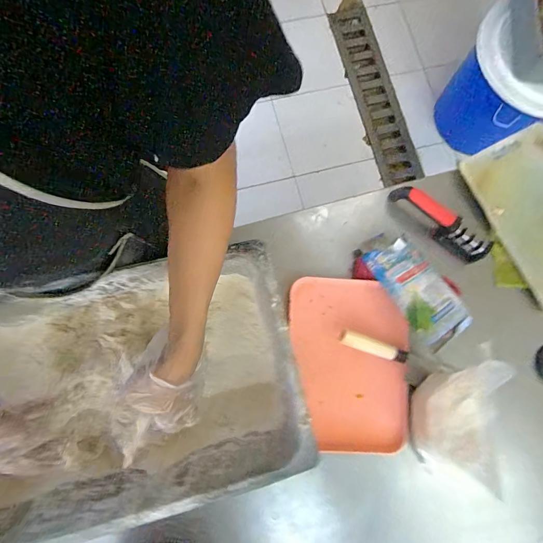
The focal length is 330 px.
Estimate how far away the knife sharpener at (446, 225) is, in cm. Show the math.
Edge pixels: (390, 191), (485, 256)
Physical size ≈ 21.6 cm
Size in the image = √((485 − 390)² + (256 − 191)²) = 115 px
Depth = focal length × physical size / size in the image = 330 × 21.6 / 115 = 62.0 cm
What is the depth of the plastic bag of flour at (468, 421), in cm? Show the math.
Edge pixels: (498, 360), (498, 498)
Physical size ≈ 21.4 cm
Size in the image = 498 − 360 = 138 px
Depth = focal length × physical size / size in the image = 330 × 21.4 / 138 = 51.2 cm
